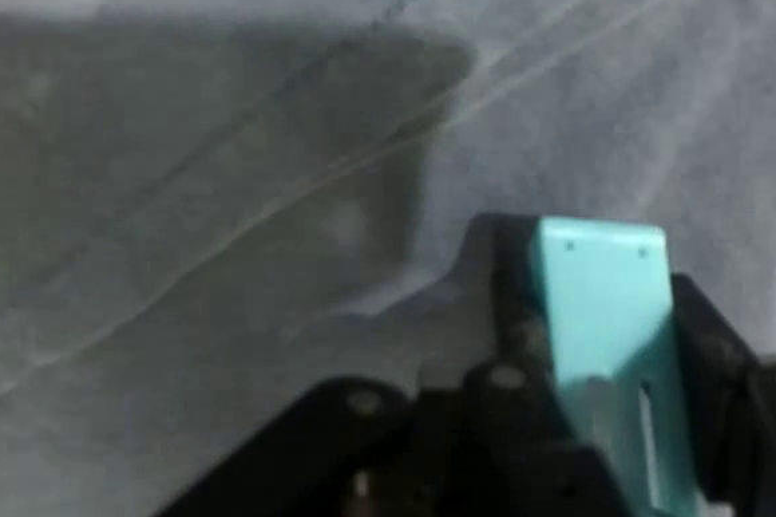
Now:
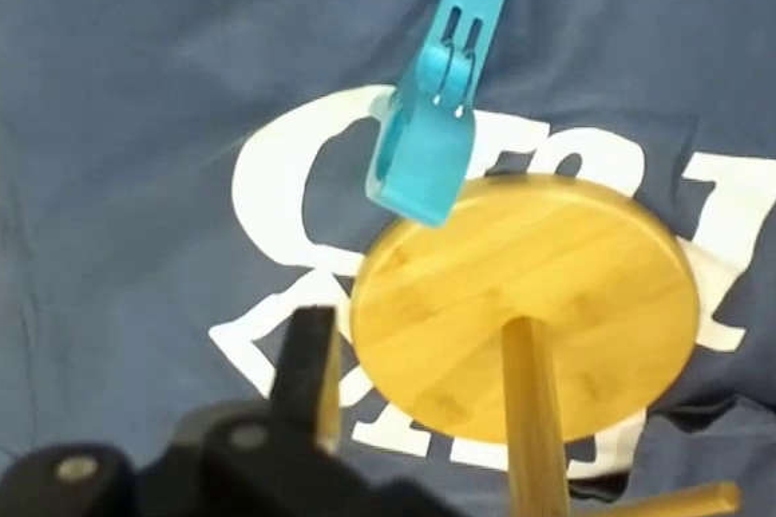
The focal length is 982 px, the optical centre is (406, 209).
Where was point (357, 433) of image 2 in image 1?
out of view
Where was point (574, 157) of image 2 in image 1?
out of view
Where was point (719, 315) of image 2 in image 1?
out of view
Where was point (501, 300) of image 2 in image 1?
out of view
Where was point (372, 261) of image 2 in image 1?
out of view
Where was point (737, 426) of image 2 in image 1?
out of view
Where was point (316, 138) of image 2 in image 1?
out of view
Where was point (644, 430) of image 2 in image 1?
out of view
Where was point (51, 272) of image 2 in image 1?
out of view
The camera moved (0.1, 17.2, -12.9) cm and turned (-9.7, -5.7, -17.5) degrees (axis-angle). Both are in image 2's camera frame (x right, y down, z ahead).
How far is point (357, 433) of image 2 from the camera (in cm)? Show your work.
In image 1: out of view, so can't triangulate
Estimated depth ≈ 49.8 cm
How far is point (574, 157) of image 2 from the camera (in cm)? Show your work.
In image 1: out of view, so can't triangulate
Estimated depth ≈ 41.2 cm
